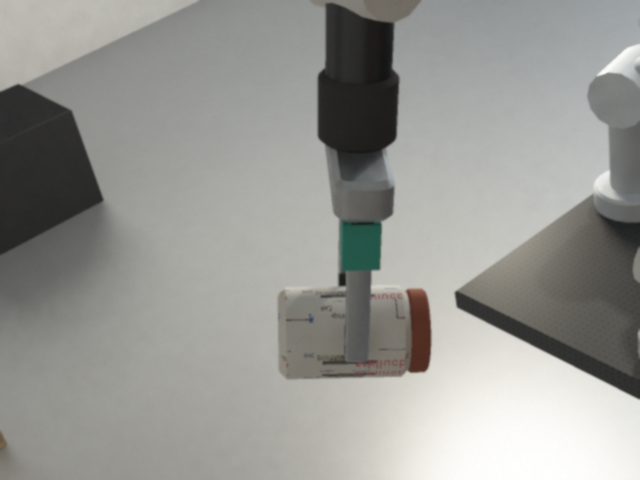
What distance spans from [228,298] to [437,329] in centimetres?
59.4

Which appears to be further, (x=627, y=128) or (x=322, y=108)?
(x=627, y=128)

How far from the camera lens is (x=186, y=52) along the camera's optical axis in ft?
13.879

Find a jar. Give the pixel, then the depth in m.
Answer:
(325, 332), 0.735 m

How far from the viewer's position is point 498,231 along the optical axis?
2.675m

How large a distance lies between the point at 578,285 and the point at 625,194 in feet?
0.571

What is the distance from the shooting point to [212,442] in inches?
86.63

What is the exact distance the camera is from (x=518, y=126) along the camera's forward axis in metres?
3.140

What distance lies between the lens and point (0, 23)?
13.566ft

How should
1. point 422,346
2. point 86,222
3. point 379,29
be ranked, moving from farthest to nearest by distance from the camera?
point 86,222
point 422,346
point 379,29

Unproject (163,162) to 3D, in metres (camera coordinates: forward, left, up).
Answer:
(3.400, 0.535, 0.265)

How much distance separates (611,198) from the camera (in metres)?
1.363

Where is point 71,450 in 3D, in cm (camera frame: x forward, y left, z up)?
(226.6, 56.6, -47.9)

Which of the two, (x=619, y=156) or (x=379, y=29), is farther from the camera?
(x=619, y=156)

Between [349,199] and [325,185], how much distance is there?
2428 millimetres

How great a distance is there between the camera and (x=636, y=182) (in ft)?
4.429

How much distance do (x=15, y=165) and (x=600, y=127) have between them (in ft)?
5.842

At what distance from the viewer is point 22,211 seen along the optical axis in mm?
3072
